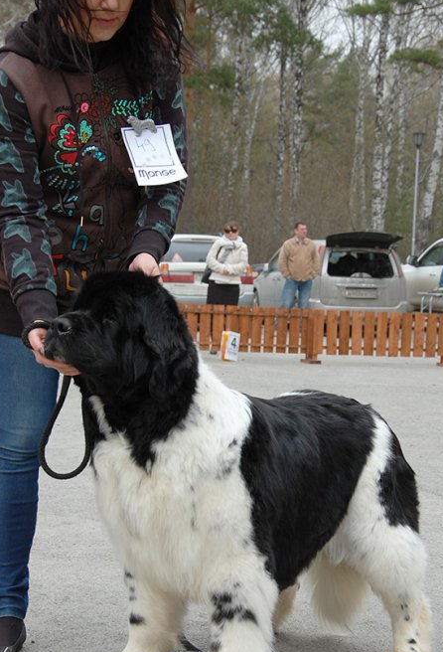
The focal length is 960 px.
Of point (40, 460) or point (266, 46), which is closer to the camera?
point (40, 460)

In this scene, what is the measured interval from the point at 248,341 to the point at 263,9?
20185mm

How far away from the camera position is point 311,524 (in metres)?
3.35

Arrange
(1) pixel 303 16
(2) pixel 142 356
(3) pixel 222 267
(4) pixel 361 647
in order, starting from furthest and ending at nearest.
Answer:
1. (1) pixel 303 16
2. (3) pixel 222 267
3. (4) pixel 361 647
4. (2) pixel 142 356

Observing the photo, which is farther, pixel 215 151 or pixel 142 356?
pixel 215 151

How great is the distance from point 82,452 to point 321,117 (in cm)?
4313

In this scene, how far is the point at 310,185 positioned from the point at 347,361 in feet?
86.1

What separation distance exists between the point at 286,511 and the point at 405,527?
0.52 m

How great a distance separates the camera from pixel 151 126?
11.3 ft

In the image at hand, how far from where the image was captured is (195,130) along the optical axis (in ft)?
116

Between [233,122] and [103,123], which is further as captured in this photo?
[233,122]

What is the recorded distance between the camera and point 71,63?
10.8ft

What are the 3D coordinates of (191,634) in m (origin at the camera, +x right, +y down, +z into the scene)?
(-0.12, 1.20, 3.75)

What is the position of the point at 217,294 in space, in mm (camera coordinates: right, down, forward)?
(-70, -493, 15189)

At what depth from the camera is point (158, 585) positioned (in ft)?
10.3

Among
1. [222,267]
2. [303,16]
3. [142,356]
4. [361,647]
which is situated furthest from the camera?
[303,16]

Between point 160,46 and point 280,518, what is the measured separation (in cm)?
171

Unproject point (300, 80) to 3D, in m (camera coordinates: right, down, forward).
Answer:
(2.84, -8.85, 34.73)

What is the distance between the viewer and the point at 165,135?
348 cm

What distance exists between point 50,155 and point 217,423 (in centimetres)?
110

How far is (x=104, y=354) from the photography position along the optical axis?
9.34 ft

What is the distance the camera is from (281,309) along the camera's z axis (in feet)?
48.2

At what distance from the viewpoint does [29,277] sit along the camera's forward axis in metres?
3.16
